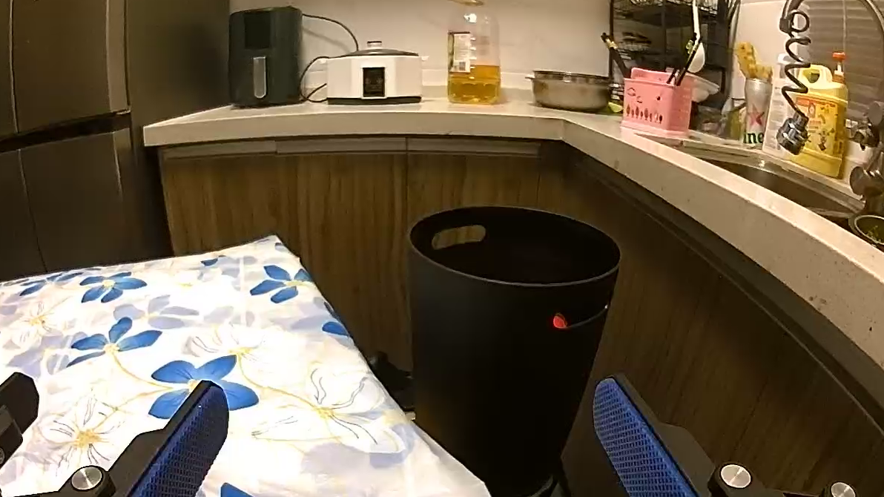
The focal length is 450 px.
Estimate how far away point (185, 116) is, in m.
1.133
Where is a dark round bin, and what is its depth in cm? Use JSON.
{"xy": [509, 290], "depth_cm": 36.2}
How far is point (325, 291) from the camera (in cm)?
110.3
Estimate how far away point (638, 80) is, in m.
0.833
